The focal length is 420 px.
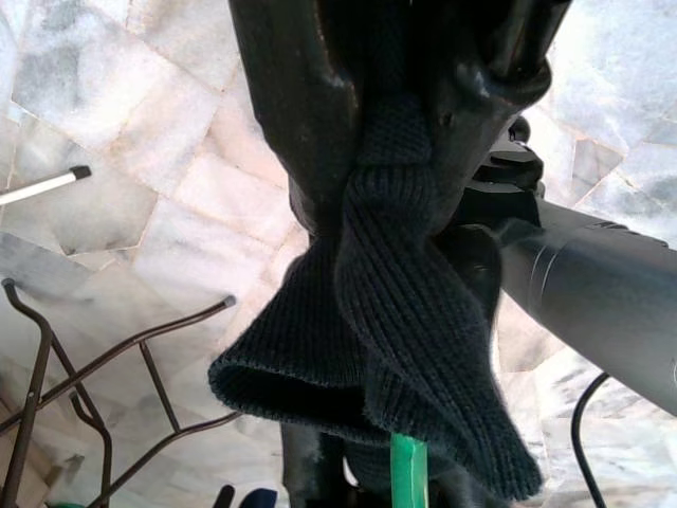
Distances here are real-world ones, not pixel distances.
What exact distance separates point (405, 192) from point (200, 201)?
0.93m

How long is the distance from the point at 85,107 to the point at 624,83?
99.8 centimetres

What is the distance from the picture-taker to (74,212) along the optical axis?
3.154 feet

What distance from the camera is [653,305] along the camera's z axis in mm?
211

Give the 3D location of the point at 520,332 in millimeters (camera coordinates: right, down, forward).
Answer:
(455, 175, 1048)

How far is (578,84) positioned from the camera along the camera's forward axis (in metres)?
0.73

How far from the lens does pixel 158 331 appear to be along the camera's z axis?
101.0cm

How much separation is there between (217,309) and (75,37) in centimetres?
62.8

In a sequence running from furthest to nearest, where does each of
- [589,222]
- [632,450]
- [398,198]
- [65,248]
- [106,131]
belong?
[632,450] → [65,248] → [106,131] → [589,222] → [398,198]

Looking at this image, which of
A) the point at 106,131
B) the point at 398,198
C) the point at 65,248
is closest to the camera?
the point at 398,198

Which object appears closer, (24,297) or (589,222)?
(589,222)

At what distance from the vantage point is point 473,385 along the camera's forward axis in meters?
0.06

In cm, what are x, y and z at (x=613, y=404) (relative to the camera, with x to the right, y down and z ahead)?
(76.4, 39.5, 116.5)

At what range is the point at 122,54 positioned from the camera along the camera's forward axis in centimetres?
77.5

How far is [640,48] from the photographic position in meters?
0.70

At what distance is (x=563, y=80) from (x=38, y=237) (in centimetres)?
116.8

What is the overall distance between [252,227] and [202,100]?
28.2cm

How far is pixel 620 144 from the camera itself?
780 mm

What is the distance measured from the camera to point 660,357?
0.21 metres

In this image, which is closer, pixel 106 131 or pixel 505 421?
pixel 505 421

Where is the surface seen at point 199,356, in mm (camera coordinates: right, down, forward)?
(-398, 273, 1230)

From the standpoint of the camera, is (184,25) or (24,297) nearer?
(184,25)

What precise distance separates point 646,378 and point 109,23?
913mm
